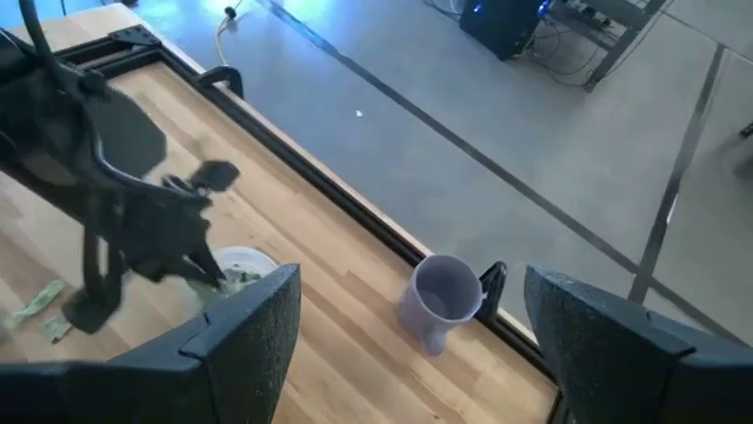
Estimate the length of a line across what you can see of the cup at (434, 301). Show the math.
Physical size ≈ 11.2 cm
Edges: (409, 331), (467, 266)
Size in the image = √((467 − 409)² + (331 − 266)²) = 87 px
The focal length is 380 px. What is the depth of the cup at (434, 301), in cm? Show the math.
Distance from the camera = focal length × physical size / size in the image = 380 × 11.2 / 87 = 48.9 cm
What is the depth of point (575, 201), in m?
2.011
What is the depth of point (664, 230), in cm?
205.0
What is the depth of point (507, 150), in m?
2.118
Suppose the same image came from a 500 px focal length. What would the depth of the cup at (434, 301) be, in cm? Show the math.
Distance from the camera = focal length × physical size / size in the image = 500 × 11.2 / 87 = 64.4 cm
